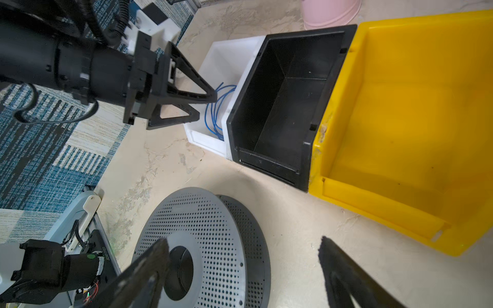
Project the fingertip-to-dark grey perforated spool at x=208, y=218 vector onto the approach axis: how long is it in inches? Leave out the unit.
3.9
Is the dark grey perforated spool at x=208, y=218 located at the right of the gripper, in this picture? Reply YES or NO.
NO.
